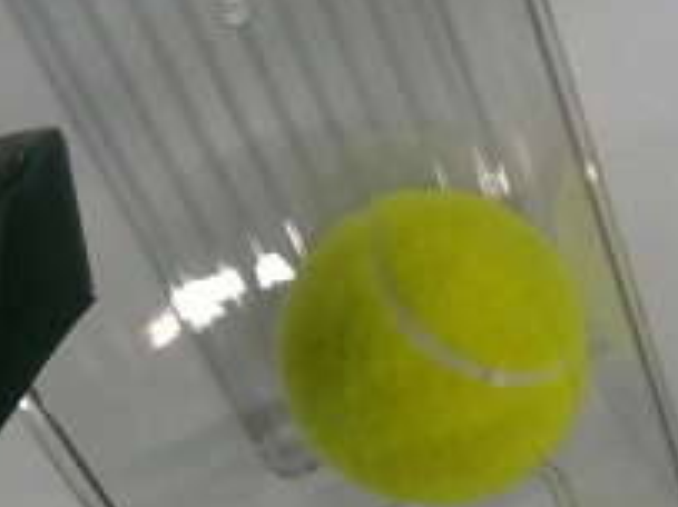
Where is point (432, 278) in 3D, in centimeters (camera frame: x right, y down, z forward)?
(1.6, 0.4, 12.5)

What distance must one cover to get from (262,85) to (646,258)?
0.114m

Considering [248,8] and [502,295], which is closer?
[502,295]

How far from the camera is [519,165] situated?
185 mm

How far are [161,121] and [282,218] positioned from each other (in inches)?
1.47

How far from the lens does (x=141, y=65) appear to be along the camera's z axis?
0.172 m

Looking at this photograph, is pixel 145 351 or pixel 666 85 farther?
pixel 145 351

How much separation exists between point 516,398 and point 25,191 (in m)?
0.086

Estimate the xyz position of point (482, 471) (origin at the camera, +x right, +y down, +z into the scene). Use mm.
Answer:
(26, 39, 131)

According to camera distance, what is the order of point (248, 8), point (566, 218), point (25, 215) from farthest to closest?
1. point (566, 218)
2. point (248, 8)
3. point (25, 215)

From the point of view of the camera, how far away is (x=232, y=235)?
0.618ft

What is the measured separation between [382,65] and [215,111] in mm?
42

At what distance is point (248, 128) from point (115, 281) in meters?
0.053

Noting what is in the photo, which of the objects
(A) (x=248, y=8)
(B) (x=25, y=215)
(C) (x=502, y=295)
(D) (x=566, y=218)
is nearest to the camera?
(B) (x=25, y=215)

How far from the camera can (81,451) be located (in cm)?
21.0

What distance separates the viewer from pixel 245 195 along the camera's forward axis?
0.185 metres

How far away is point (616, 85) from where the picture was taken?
0.178m

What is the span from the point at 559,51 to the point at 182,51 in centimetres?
9.2

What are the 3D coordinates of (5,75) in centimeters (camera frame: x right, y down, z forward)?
(-7.6, -4.1, 17.2)

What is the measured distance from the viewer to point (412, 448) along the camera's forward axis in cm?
12.9

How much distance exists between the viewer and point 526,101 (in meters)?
0.178

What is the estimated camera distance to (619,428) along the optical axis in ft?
0.712
